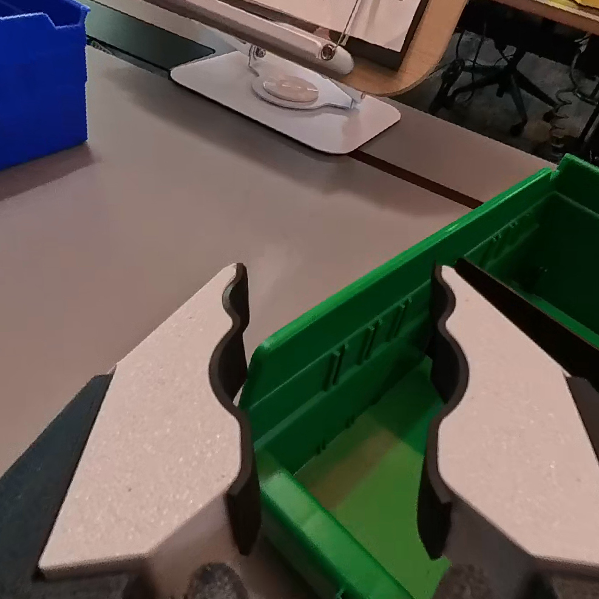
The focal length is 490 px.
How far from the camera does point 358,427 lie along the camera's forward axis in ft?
0.86

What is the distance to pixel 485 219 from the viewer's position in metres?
0.25

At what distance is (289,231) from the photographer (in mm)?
384

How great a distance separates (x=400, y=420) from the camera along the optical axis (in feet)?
0.89

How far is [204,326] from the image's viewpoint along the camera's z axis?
0.11 m

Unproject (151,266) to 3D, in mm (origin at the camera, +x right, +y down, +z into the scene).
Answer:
(-94, -21, 334)

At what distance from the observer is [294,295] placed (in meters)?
0.33

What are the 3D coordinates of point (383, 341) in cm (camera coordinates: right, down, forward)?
(4.3, 2.1, 23.6)

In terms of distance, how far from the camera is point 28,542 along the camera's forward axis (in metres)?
0.07

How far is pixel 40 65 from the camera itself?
0.36 metres

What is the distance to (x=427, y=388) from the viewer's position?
289 mm
